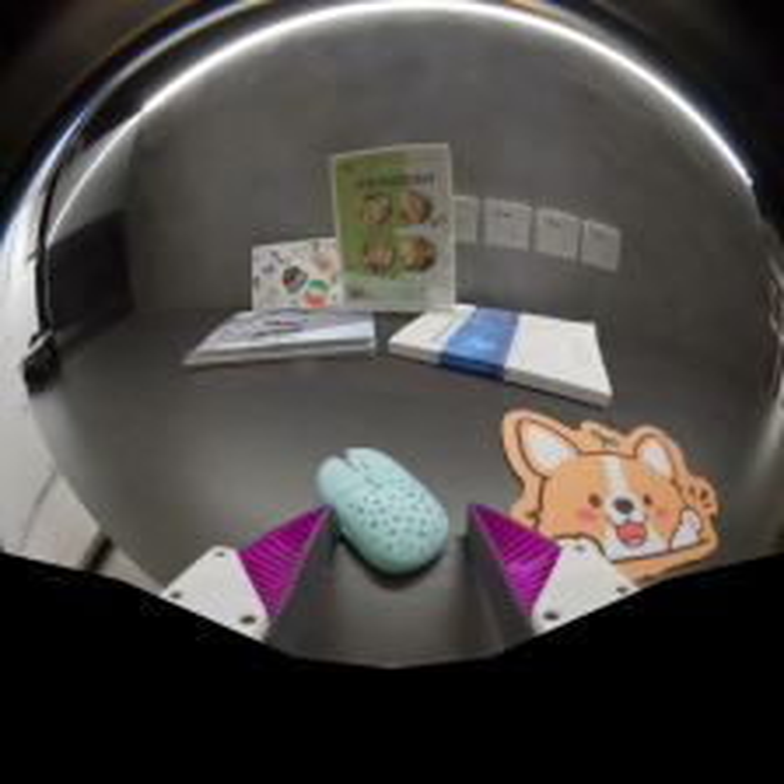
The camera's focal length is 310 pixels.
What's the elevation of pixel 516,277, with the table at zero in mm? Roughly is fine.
89 mm.
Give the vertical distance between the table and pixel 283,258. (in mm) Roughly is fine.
116 mm.
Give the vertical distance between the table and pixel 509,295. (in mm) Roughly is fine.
49 mm.
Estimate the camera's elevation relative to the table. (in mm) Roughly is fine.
178 mm.
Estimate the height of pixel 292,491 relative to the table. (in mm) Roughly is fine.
0 mm.
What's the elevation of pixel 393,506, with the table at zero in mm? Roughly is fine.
39 mm.
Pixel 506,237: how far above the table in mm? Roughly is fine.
167 mm.
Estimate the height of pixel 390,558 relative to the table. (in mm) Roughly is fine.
26 mm.
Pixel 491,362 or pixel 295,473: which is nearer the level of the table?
Pixel 295,473.
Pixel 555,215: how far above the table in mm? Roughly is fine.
230 mm.
